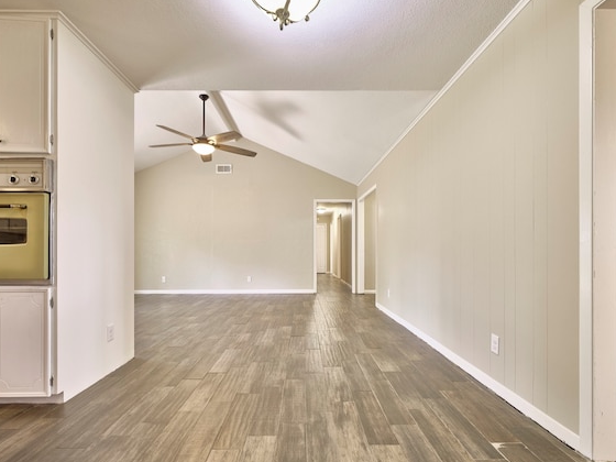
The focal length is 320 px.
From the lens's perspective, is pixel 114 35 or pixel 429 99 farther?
pixel 429 99

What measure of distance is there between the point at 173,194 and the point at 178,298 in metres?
2.46

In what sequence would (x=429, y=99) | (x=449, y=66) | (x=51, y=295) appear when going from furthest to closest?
(x=429, y=99)
(x=449, y=66)
(x=51, y=295)

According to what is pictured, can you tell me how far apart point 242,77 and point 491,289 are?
8.42 feet

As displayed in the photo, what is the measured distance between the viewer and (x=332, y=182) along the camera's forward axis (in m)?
7.61

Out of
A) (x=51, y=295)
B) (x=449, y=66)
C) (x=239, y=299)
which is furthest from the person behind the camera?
(x=239, y=299)

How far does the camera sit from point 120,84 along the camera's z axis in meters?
2.71

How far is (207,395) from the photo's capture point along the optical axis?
2.06m

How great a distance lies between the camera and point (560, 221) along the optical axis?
161 centimetres

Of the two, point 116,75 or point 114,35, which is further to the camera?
point 116,75

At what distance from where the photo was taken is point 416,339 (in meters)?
3.45

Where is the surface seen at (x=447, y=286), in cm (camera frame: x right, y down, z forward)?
(123, 50, 287)

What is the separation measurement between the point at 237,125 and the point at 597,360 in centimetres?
693

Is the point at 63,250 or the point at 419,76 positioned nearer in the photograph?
the point at 63,250

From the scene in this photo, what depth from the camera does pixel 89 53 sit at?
2.30 m

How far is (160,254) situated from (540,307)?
733 centimetres

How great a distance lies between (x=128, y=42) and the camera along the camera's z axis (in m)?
2.27

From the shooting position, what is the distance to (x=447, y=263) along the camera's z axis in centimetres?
288

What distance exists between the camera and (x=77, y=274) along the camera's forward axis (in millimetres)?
2121

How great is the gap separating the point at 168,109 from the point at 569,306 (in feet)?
20.0

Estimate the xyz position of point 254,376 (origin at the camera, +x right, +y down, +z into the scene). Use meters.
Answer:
(-0.40, 1.10, 2.38)

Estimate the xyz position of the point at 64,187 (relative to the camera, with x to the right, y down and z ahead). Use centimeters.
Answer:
(-156, -27, 203)

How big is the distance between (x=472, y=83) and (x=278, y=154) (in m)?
5.44
